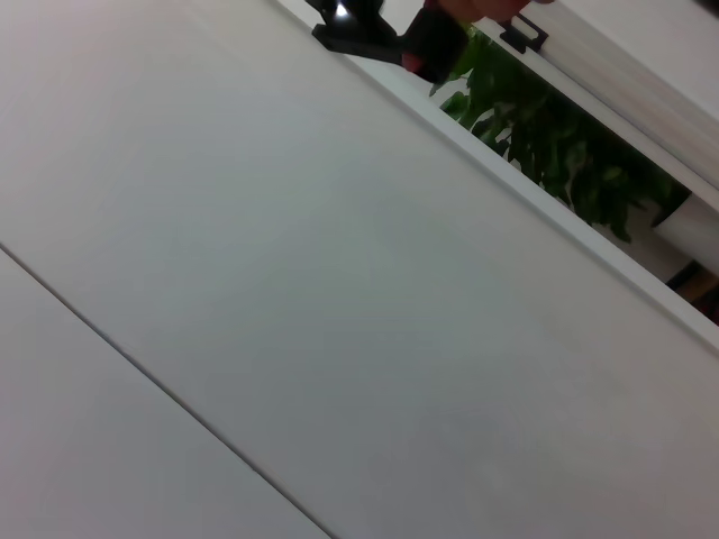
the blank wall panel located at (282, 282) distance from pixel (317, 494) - 20.7 cm
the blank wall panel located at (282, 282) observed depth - 64.3 cm
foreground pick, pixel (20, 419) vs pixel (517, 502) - pixel (20, 419)
